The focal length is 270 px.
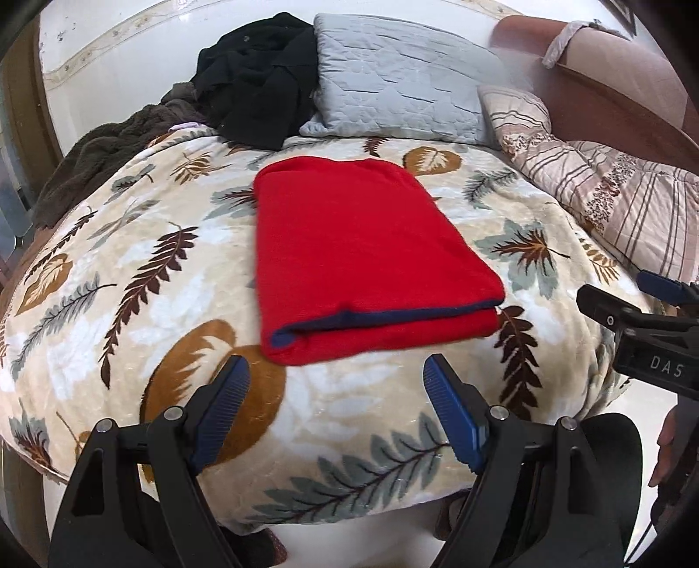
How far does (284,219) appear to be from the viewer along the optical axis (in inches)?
8.90

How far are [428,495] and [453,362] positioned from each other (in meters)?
0.10

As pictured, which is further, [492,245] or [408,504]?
[492,245]

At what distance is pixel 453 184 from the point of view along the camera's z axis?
15.83 inches

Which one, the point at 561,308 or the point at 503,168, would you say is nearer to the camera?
the point at 561,308

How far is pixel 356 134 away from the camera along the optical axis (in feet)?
1.72

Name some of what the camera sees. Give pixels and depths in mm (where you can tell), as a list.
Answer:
- brown fleece blanket [100, 153]
- grey quilted pillow [401, 79]: 469 mm
- leaf-patterned blanket [131, 271]: 248 mm
- black garment [262, 74]: 449 mm

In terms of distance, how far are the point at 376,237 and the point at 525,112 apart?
0.65 meters

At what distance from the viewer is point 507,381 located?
0.593ft

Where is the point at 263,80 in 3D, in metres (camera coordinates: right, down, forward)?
(-0.160, -0.450, 0.449)

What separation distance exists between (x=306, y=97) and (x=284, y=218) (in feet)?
1.46

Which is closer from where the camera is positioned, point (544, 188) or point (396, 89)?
point (544, 188)

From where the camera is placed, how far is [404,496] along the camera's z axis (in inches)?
5.34

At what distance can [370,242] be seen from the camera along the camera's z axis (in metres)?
0.21

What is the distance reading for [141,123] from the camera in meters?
0.51

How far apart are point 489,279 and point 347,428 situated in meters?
0.16

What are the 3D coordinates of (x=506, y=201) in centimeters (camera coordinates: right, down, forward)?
(28.3, -14.0, 36.7)

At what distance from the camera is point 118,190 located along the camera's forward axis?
0.43 meters
